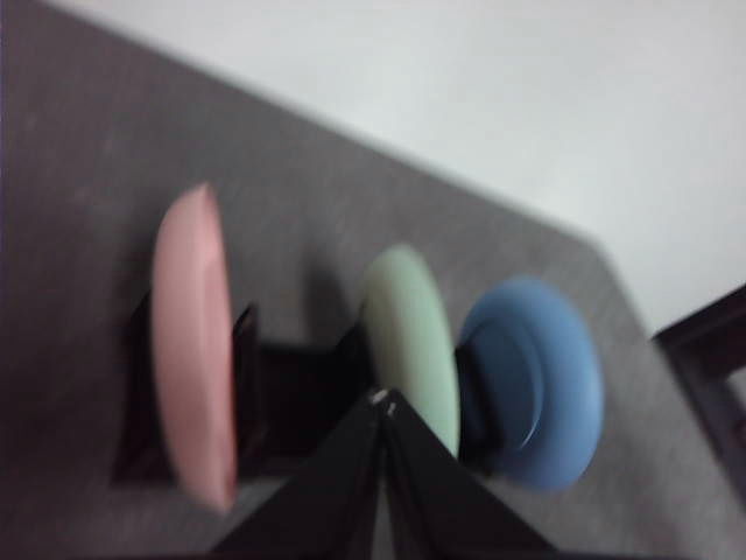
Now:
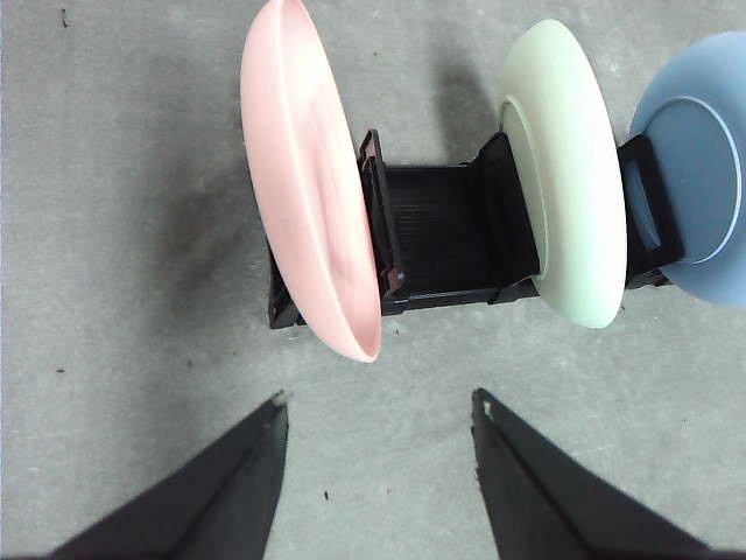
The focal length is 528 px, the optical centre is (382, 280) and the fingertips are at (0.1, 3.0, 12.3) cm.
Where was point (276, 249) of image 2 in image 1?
[164, 378]
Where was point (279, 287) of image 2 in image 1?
[132, 436]
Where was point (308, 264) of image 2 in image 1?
[193, 395]
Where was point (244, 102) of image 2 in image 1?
[160, 256]
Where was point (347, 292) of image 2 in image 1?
[212, 439]
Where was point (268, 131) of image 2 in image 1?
[180, 278]
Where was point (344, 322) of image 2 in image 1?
[211, 462]
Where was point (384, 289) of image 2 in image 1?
[243, 447]
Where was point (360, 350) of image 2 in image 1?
[219, 494]
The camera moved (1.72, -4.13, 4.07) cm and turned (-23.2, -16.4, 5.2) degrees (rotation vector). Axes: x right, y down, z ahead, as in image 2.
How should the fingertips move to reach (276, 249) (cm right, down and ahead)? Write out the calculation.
Match in image 1: (164, 378)
Lens distortion: small
Corrected for the turn = (164, 378) rotated by (23.2, 16.4, -5.2) degrees = (327, 172)
Parallax in y = 172 - 249 = -77 px
Pixels from centre = 172 - 280 = -108 px
Depth = (focal length · move down - pixels from centre · move ahead) / parallax = (528 · (-4.13) - (-108) · 4.07) / (-77) = (-2180.64 - (-439.56)) / (-77) = -1741.08 / (-77) = 22.6 cm
Right of the camera = (x - centre x) · depth / focal length = (276 - 382) · 22.6 / 528 = -4.5 cm
Down from the camera = (y - centre y) · depth / focal length = (249 - 280) · 22.6 / 528 = -1.3 cm
From the fingertips = (right, down, depth) - fingertips = (-4.5, -1.3, 22.6) - (0.1, 3.0, 12.3) = (-4.6, -4.3, 10.3) cm
Between the fingers? no
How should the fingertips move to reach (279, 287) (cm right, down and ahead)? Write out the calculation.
Match in image 1: (132, 436)
Lens distortion: small
Corrected for the turn = (132, 436) rotated by (23.2, 16.4, -5.2) degrees = (310, 226)
Parallax in y = 226 - 287 = -61 px
Pixels from centre = 226 - 280 = -54 px
Depth = (focal length · move down - pixels from centre · move ahead) / parallax = (528 · (-4.13) - (-54) · 4.07) / (-61) = (-2180.64 - (-219.78)) / (-61) = -1960.86 / (-61) = 32.1 cm
Right of the camera = (x - centre x) · depth / focal length = (279 - 382) · 32.1 / 528 = -6.3 cm
Down from the camera = (y - centre y) · depth / focal length = (287 - 280) · 32.1 / 528 = 0.4 cm
From the fingertips = (right, down, depth) - fingertips = (-6.3, 0.4, 32.1) - (0.1, 3.0, 12.3) = (-6.4, -2.6, 19.8) cm
Between the fingers? no
